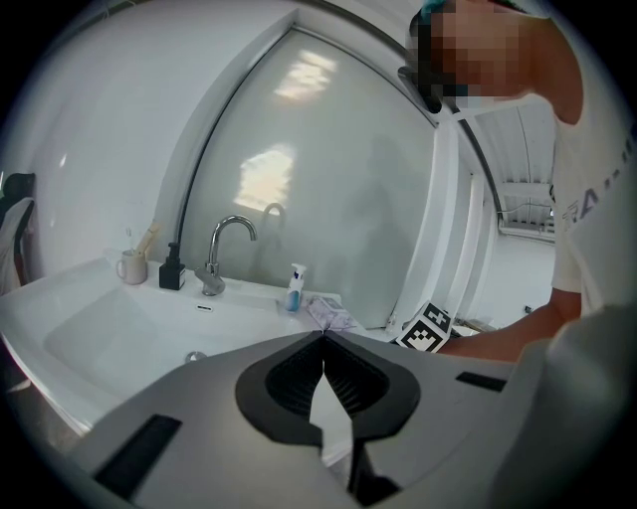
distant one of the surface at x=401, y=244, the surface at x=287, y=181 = The surface at x=401, y=244.
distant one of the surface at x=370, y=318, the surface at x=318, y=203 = The surface at x=370, y=318.
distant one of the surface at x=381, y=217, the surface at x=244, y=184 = The surface at x=381, y=217.
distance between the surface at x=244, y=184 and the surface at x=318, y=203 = 36.8 centimetres.
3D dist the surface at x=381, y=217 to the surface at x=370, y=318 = 75.9 centimetres.
